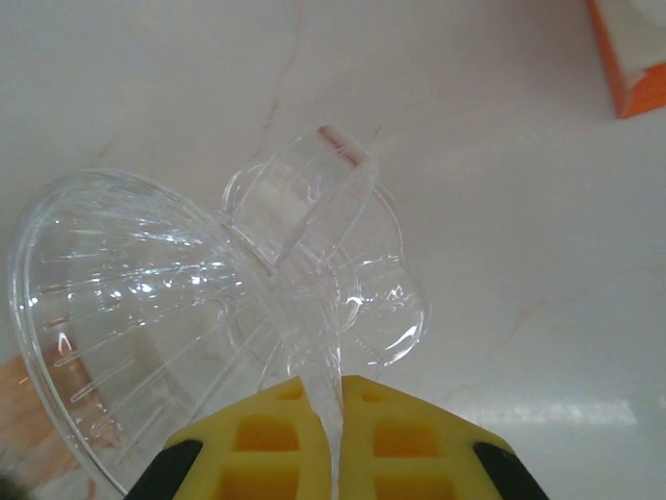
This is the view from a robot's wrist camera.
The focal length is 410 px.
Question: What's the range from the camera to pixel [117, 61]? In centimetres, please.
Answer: 26.5 centimetres or so.

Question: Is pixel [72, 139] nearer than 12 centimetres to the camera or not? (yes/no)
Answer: no

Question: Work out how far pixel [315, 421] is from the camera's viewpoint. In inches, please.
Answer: Roughly 2.7 inches from the viewpoint.

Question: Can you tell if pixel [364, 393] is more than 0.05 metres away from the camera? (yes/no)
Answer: yes

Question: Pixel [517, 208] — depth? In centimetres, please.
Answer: Maybe 18.5 centimetres.

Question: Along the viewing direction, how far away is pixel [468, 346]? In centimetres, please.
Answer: 20.5 centimetres, roughly.

